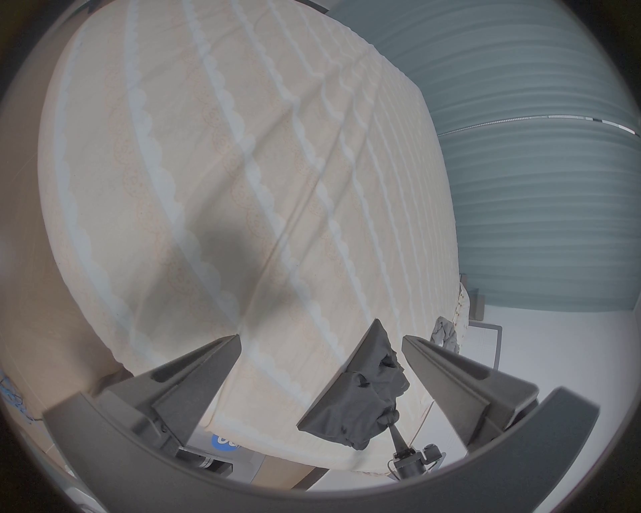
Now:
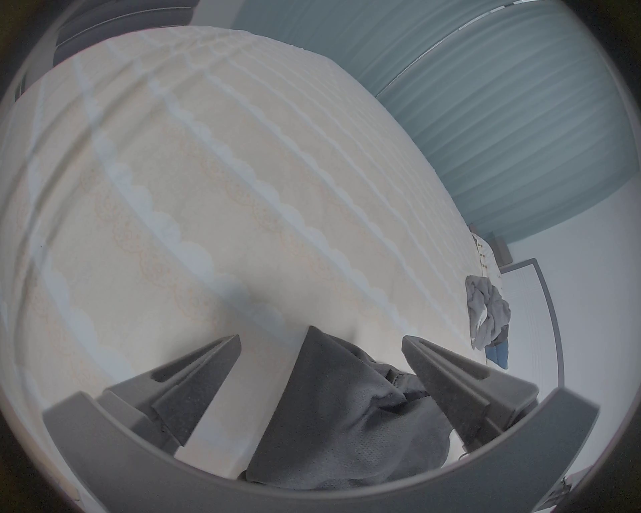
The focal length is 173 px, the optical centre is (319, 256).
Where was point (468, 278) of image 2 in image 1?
[439, 318]
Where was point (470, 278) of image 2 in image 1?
[441, 318]
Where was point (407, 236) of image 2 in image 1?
[417, 283]
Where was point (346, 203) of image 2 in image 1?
[400, 263]
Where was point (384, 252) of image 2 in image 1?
[405, 292]
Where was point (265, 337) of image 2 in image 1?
[365, 319]
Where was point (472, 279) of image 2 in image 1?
[442, 320]
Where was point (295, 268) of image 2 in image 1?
[379, 294]
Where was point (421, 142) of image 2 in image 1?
[455, 191]
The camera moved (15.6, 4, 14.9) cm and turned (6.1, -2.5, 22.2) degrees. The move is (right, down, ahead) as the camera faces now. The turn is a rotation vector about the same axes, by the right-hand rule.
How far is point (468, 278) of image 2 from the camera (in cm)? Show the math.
Match in image 1: (439, 318)
Lens distortion: too large to triangulate
Depth ≈ 43.9 cm
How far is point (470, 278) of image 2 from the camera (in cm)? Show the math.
Match in image 1: (441, 318)
Lens distortion: too large to triangulate
Depth ≈ 43.0 cm
